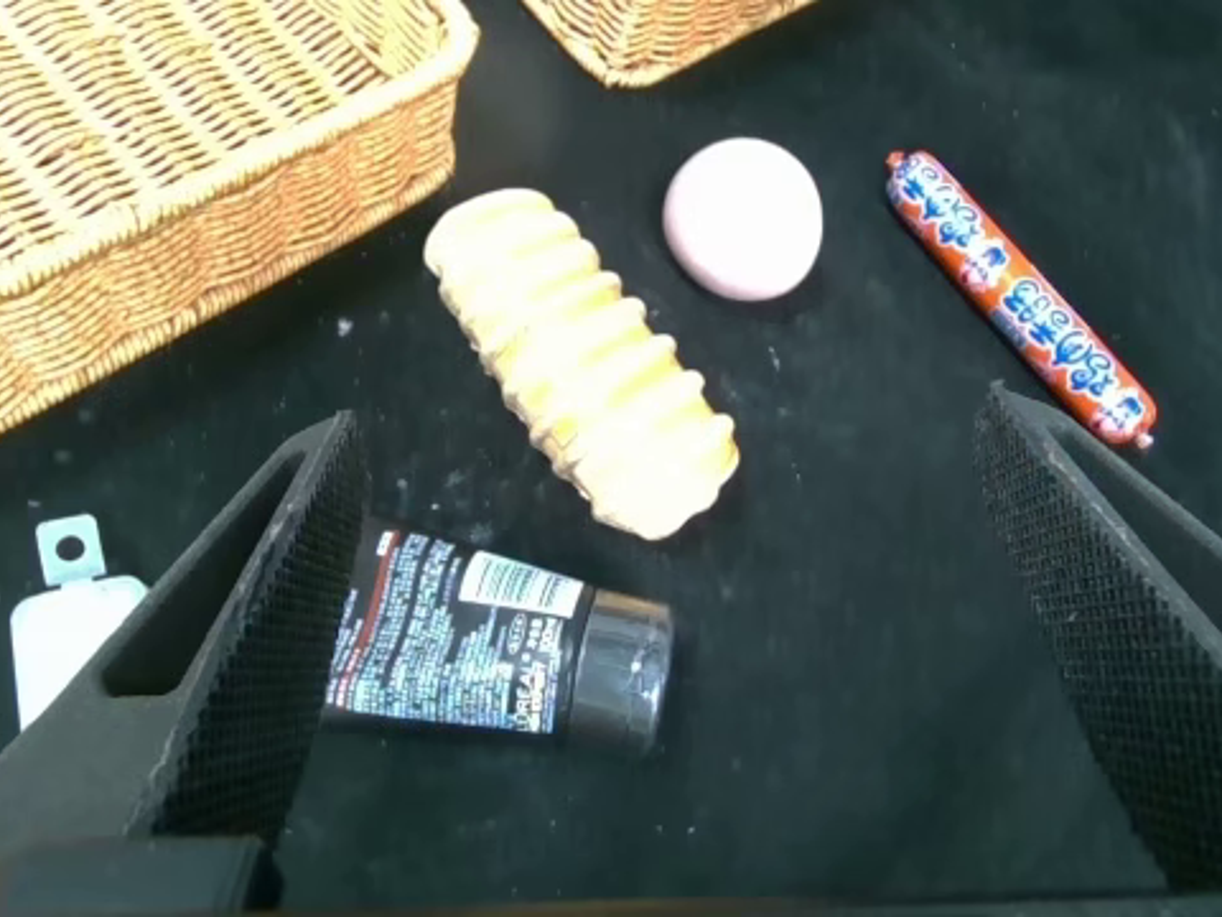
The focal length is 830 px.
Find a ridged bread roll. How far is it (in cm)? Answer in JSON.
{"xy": [604, 396], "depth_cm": 28.6}
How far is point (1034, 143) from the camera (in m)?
0.452
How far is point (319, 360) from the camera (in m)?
0.303
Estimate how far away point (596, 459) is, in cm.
28.5
